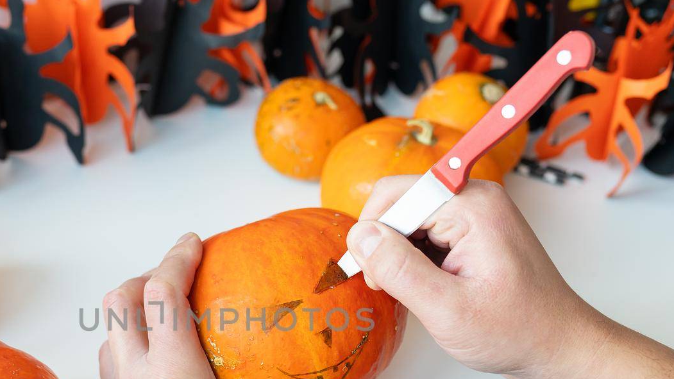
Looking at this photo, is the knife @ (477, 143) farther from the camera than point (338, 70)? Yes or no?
no

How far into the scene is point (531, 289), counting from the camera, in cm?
roughly 51.8 cm

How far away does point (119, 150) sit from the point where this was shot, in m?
roughly 0.798 m

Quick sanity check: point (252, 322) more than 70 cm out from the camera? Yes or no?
no

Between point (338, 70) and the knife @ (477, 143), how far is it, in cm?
roughly 38.1 cm

